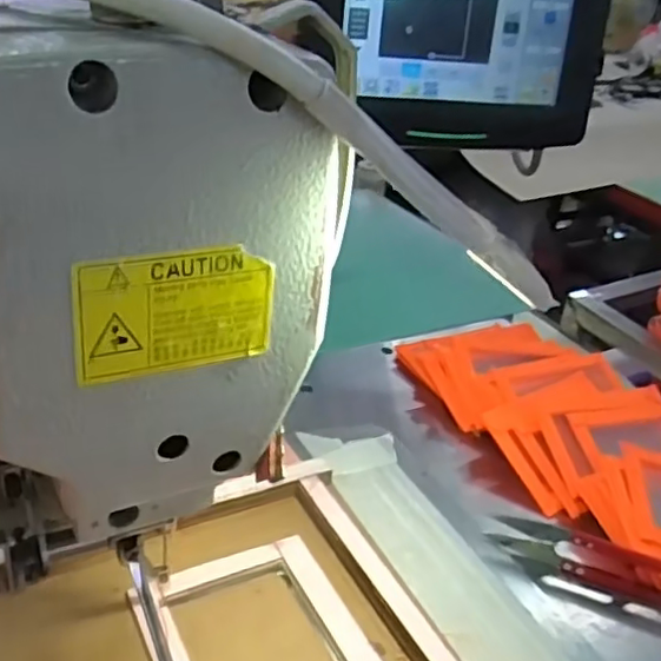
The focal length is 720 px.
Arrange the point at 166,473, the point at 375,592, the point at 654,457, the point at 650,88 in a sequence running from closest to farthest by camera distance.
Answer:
the point at 166,473 < the point at 375,592 < the point at 654,457 < the point at 650,88

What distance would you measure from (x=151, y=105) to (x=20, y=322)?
0.220ft

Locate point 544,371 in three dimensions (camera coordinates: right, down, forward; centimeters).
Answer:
(14.3, 2.7, 49.6)

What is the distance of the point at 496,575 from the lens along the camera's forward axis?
386 millimetres

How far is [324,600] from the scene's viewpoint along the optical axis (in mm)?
355

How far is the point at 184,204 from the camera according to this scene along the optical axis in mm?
199

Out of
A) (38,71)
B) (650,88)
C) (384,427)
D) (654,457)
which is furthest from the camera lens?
(650,88)

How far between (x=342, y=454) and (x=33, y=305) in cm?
28.5

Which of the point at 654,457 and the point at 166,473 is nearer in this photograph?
the point at 166,473

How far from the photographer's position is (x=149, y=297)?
0.667 ft

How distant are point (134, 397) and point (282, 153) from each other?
8.5 centimetres

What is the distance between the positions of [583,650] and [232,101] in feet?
0.991

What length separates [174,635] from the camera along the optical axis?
0.327 m

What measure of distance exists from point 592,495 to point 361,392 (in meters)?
0.385

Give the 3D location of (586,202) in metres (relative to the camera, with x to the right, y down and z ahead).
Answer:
(0.859, -0.434, 2.487)

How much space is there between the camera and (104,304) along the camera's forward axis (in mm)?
197

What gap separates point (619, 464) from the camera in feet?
1.411

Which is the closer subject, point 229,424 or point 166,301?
point 166,301

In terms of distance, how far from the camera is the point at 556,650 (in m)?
0.350

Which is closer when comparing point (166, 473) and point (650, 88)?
point (166, 473)

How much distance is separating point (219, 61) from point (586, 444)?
1.162 ft

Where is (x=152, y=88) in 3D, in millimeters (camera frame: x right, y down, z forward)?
(-46, -63, 184)

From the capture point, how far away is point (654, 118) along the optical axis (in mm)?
1774
